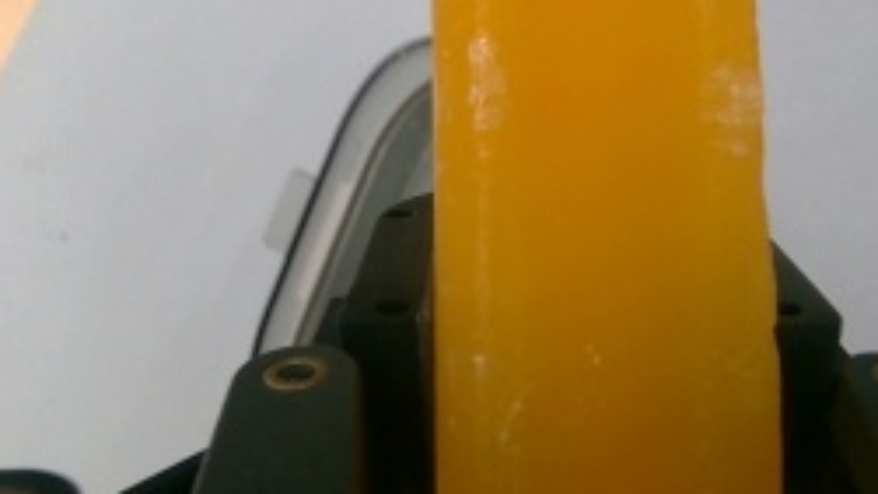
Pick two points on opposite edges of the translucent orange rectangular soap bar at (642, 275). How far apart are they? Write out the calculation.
Actual size ≈ 3.4 cm
Edges: (439, 278), (771, 274)
Apparent size = √((771 − 439)² + (278 − 274)²) = 332 px
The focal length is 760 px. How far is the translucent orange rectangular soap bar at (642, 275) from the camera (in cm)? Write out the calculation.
Depth = focal length × actual size / apparent size = 760 × 3.4 / 332 = 7.8 cm
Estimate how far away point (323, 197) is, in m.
0.189
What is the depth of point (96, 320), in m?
0.251
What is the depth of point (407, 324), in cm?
8.3
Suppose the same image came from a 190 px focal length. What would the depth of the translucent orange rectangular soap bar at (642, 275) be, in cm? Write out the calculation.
Depth = focal length × actual size / apparent size = 190 × 3.4 / 332 = 1.9 cm
